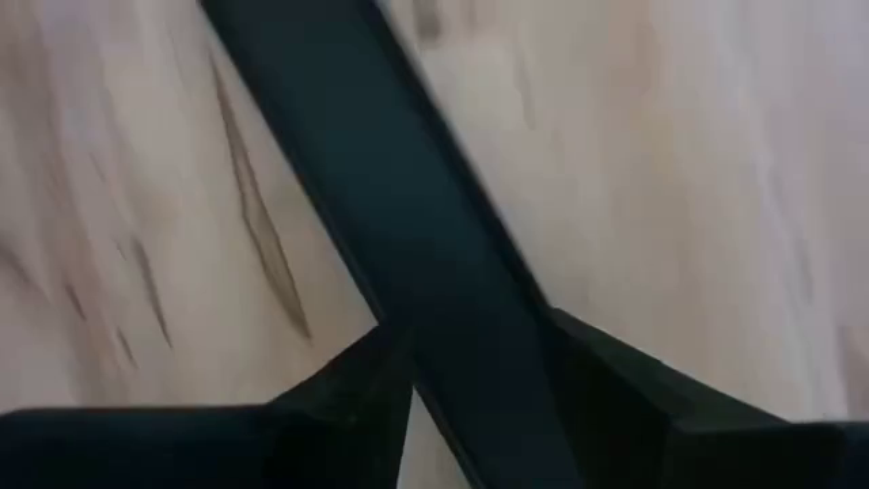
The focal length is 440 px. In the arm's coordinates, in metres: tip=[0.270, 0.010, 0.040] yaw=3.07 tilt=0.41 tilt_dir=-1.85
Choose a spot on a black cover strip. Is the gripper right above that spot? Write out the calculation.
Black cover strip: at (444, 283)
Going straight down, the gripper lands at: (457, 306)
Gap right in the image ≈ -0.005 m
Gap up in the image ≈ 0.008 m
Image right, in the arm's axes = (cos(yaw), sin(yaw)) = (cos(3.07), sin(3.07)) = (-0.997, 0.072)
Image up, in the arm's axes = (-sin(yaw), cos(yaw)) = (-0.072, -0.997)
Move = gap right · image right + gap up · image up = -0.005 · (-0.997, 0.072) + 0.008 · (-0.072, -0.997) = (0.004, -0.008) m
New position = tip + move = (0.270, 0.010) + (0.004, -0.008) = (0.274, 0.002) m
Length of the move = √(0.004² + (-0.008)²) = 0.009 m
Lined up (within 0.02 m)? 0.009 < 0.02, so yes
